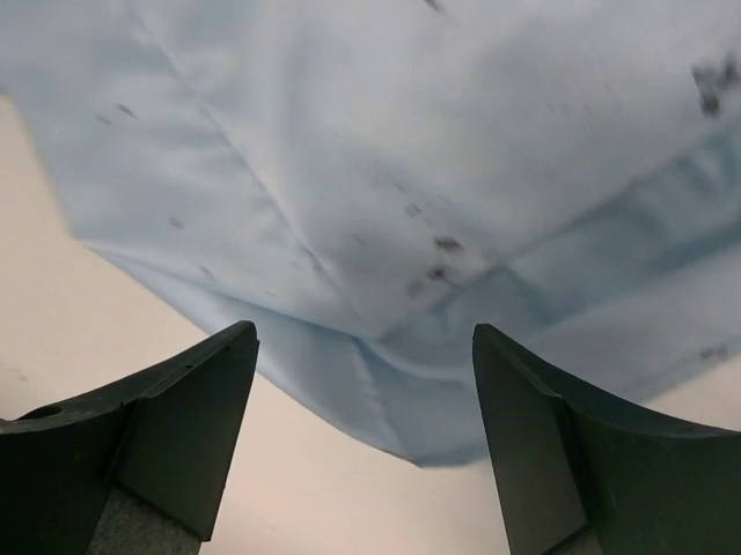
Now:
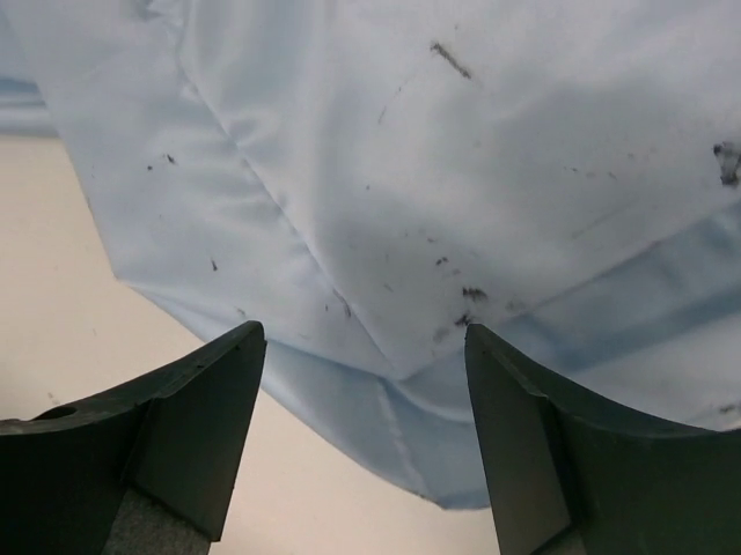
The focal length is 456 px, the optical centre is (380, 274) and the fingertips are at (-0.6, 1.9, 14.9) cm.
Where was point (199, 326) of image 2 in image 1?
[161, 286]
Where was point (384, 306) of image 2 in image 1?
[356, 262]
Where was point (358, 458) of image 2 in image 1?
[331, 418]
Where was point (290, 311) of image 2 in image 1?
[256, 268]
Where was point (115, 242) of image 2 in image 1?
[70, 200]
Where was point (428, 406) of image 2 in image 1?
[404, 365]
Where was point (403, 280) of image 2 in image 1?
[374, 232]
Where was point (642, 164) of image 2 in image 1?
[619, 95]
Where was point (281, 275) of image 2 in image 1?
[247, 231]
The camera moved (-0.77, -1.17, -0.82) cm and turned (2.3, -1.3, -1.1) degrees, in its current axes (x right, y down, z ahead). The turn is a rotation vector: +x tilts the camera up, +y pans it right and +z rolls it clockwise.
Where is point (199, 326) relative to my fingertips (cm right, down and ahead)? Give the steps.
In image 1: (161, 286)
Lens distortion: small
With the camera's turn undone = (161, 286) rotated by (-2.3, 1.3, 1.1) degrees = (173, 300)
Shift in x = 173 - 199 = -26 px
Pixels from centre = 173 - 380 = -207 px
Depth = (focal length * move right - pixels from centre * move ahead) / shift = (456 * (-0.77) - (-207) * (-0.82)) / (-26) = (-351.12 - 169.74) / (-26) = -520.86 / (-26) = 20.0 cm
Right of the camera = (x - centre x) * depth / focal length = (199 - 380) * 20.0 / 456 = -7.9 cm
Down from the camera = (y - centre y) * depth / focal length = (326 - 274) * 20.0 / 456 = 2.3 cm
From the fingertips = (right, down, depth) - fingertips = (-7.9, 2.3, 20.0) - (-0.6, 1.9, 14.9) = (-7.3, 0.4, 5.1) cm
Would the fingertips close on that exact spot? no
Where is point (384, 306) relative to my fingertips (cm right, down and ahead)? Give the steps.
In image 1: (356, 262)
Lens distortion: small
With the camera's turn undone = (356, 262) rotated by (-2.3, 1.3, 1.1) degrees = (366, 280)
Shift in y = 280 - 306 = -26 px
Pixels from centre = 280 - 274 = 6 px
Depth = (focal length * move down - pixels from centre * move ahead) / shift = (456 * (-1.17) - 6 * (-0.82)) / (-26) = (-533.52 - (-4.92)) / (-26) = -528.6 / (-26) = 20.3 cm
Right of the camera = (x - centre x) * depth / focal length = (384 - 380) * 20.3 / 456 = 0.2 cm
Down from the camera = (y - centre y) * depth / focal length = (306 - 274) * 20.3 / 456 = 1.4 cm
From the fingertips = (right, down, depth) - fingertips = (0.2, 1.4, 20.3) - (-0.6, 1.9, 14.9) = (0.8, -0.5, 5.4) cm
Would the fingertips close on that exact spot? no
